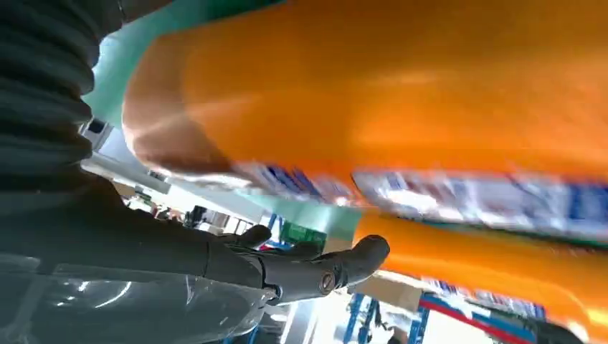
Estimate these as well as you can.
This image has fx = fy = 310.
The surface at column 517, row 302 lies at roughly 249mm from the camera.
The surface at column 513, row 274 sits 244mm from the camera.
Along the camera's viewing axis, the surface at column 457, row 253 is 271mm out.
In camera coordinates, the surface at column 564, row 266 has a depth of 234mm.
